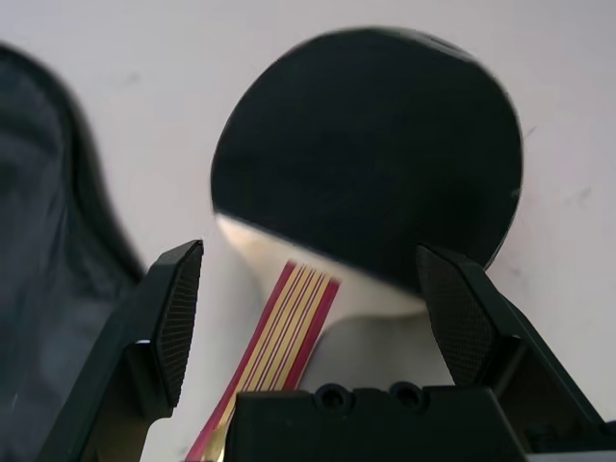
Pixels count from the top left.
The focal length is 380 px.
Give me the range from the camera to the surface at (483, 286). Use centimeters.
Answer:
Around 10 cm.
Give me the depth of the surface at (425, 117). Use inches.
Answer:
Around 9 in.
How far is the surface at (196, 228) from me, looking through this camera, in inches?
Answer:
Around 8 in.
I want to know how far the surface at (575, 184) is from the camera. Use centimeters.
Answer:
Around 20 cm.
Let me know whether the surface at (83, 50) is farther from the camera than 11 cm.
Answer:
Yes.
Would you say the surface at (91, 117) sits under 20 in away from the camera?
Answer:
Yes.
